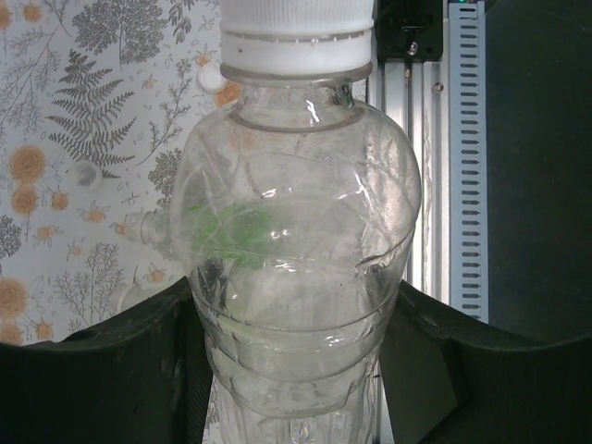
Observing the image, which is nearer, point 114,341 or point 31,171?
point 114,341

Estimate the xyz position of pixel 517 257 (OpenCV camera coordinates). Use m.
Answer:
(0.240, 0.037, 0.382)

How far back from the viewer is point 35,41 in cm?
40.9

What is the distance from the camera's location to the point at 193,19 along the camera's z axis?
408mm

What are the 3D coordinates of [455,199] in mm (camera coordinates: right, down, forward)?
(176, -25, 388)

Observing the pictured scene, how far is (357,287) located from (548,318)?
1.325ft

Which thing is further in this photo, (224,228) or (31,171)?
(31,171)

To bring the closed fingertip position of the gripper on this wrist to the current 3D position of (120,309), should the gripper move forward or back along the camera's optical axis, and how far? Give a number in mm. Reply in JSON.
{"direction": "forward", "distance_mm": 234}

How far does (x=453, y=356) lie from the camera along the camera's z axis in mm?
65

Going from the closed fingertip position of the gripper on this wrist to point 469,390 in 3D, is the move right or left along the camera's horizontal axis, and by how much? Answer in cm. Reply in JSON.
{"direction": "right", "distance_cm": 2.8}

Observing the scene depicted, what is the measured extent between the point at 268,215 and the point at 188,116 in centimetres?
36.2

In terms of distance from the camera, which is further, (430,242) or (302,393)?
(430,242)

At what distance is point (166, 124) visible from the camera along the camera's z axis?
1.309ft

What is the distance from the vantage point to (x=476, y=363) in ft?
0.184

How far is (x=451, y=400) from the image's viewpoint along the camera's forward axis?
66 millimetres

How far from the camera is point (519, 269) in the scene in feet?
1.251

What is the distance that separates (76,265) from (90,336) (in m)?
0.366

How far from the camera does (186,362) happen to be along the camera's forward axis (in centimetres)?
10.3

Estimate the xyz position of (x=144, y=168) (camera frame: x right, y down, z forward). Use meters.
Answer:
(-0.162, -0.059, 0.395)

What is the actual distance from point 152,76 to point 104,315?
26.8 cm

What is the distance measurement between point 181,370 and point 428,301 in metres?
0.070

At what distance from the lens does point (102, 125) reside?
0.400 metres

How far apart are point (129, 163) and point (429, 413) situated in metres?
0.396

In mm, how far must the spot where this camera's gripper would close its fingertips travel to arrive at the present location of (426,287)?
276

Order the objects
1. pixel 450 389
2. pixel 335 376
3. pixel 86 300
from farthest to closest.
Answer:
pixel 86 300, pixel 335 376, pixel 450 389

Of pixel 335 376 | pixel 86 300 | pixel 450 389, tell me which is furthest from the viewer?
pixel 86 300

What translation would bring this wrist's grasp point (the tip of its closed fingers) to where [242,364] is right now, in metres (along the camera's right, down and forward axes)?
(-0.013, 0.016, -0.062)
